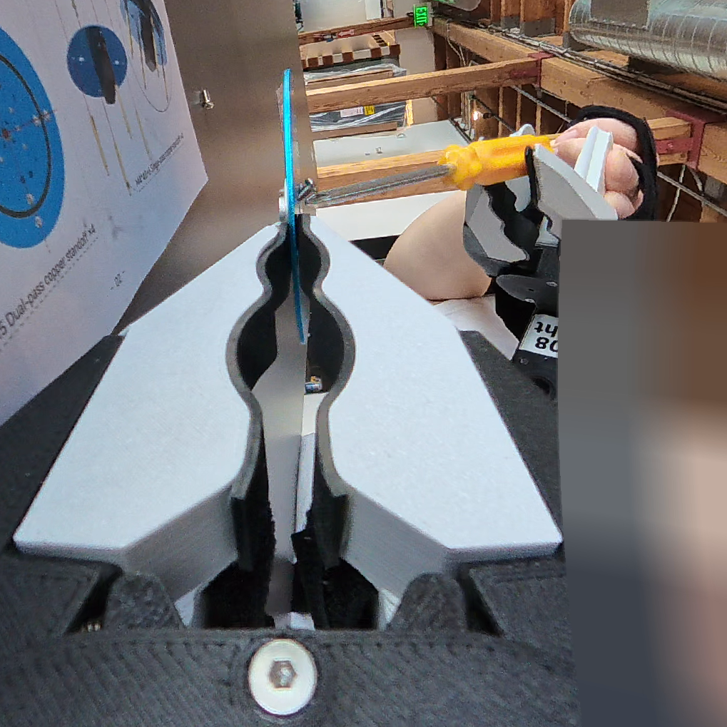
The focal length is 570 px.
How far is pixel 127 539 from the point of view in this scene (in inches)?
2.60

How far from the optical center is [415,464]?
0.254 ft

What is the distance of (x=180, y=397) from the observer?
83 mm

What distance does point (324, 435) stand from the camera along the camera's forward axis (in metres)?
0.079

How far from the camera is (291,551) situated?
347mm

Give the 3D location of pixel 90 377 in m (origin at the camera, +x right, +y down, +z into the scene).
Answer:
(-0.042, 0.002, 0.085)

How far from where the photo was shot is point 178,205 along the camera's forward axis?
183 mm

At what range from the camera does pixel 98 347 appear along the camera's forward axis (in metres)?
0.090

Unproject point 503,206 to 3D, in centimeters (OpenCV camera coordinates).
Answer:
(6.5, -7.7, 27.5)

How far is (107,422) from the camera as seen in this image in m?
0.078

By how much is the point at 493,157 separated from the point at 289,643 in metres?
0.201

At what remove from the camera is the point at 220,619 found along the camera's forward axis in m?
0.209

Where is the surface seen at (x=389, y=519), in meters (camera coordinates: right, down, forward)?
(0.002, 0.017, 0.071)

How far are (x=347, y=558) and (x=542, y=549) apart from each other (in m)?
0.024

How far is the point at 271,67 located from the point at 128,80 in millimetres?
391
